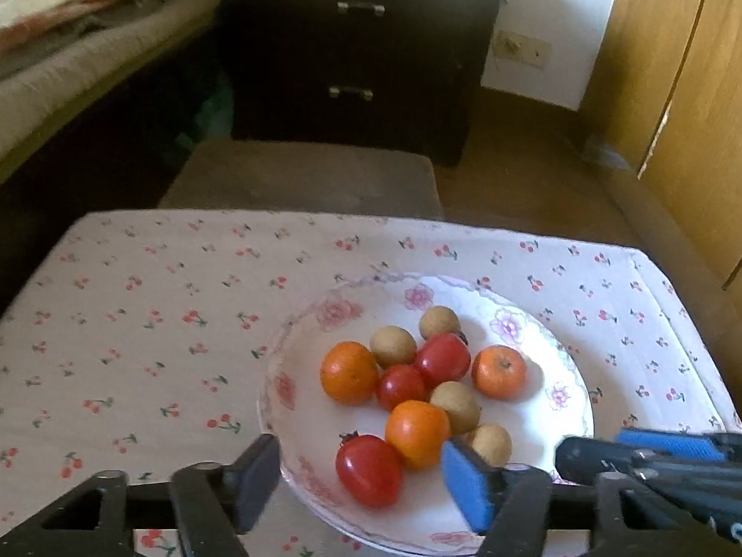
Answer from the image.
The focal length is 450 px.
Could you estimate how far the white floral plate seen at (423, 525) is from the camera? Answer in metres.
0.204m

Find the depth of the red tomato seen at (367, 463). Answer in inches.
7.9in

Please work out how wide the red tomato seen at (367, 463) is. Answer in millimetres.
32mm

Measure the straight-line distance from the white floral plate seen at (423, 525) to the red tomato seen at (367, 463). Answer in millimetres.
43mm

